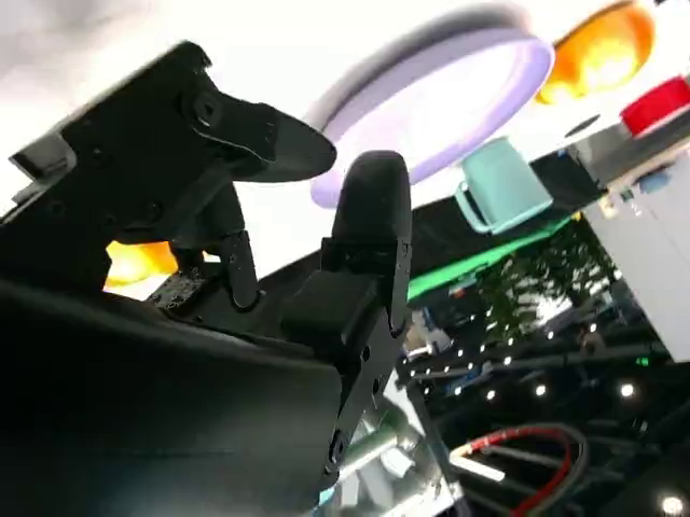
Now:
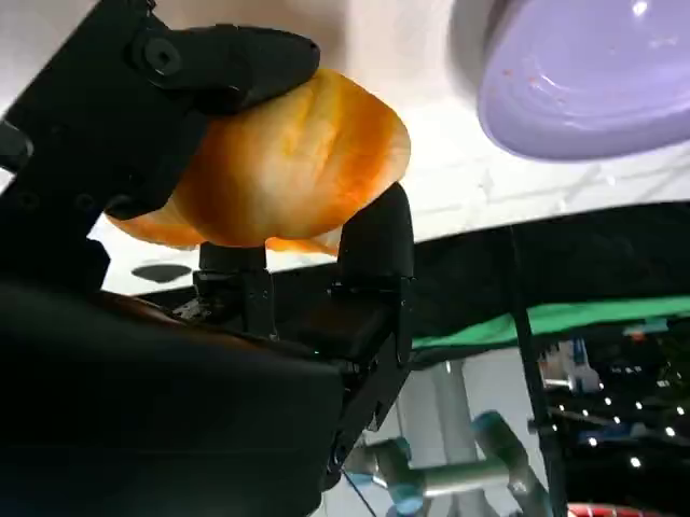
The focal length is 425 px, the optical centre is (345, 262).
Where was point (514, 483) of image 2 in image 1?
[402, 442]
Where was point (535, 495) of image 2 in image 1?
[421, 447]
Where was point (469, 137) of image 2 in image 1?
[302, 197]
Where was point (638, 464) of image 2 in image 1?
[493, 395]
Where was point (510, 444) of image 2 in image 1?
[391, 410]
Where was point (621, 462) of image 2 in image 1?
[479, 400]
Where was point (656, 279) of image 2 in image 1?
[453, 249]
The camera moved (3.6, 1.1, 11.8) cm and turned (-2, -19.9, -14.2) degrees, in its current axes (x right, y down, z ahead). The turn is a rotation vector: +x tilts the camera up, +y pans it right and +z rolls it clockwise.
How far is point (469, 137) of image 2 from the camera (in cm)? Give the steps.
Match in image 1: (302, 197)
Lens distortion: small
Without the rotation = (302, 197) rotated by (2, 19.9, 14.2) degrees = (471, 189)
Disparity in y = 189 − 137 = 52 px
Pixels from centre = 189 − 262 = -73 px
Depth = (focal length × move down − pixels from centre × move ahead) ÷ disparity = (425 × 1.1 − (-73) × 11.8) ÷ 52 = (467.5 − (-861.4)) ÷ 52 = 1328.9 ÷ 52 = 25.6 cm
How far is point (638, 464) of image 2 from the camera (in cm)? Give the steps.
Match in image 1: (493, 395)
Lens distortion: small
Without the rotation = (493, 395) rotated by (2, 19.9, 14.2) degrees = (638, 461)
Disparity in y = 461 − 464 = -3 px, too small to triangulate
Depth ≈ 422.7 cm
